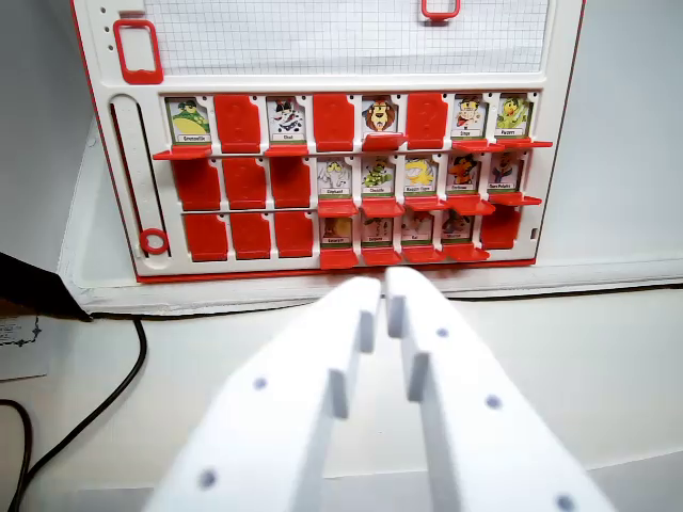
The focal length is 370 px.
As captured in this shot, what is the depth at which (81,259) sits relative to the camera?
11.35 inches

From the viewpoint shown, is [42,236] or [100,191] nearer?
[42,236]

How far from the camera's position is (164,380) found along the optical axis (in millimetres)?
264

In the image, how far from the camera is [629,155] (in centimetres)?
30.6

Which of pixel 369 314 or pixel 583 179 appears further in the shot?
pixel 583 179

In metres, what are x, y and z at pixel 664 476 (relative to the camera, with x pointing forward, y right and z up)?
(0.246, 0.220, -0.161)

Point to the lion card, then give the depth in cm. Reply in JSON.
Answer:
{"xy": [380, 115], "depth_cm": 25.7}

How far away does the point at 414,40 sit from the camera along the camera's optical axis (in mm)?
235

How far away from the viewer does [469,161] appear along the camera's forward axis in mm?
273

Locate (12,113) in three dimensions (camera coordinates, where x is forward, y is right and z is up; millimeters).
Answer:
(242, -219, 85)

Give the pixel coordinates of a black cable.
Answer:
(98, 409)

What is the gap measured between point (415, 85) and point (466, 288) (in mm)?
162

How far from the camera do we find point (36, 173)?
10.44 inches

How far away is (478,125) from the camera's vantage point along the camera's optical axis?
264 mm

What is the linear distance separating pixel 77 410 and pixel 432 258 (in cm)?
26.9

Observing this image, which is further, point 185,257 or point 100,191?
point 100,191

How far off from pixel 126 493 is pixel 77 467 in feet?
0.12

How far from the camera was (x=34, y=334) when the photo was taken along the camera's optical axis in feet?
0.90

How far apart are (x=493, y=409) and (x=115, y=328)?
302 millimetres

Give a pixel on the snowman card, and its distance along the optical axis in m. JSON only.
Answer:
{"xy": [285, 120], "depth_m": 0.253}
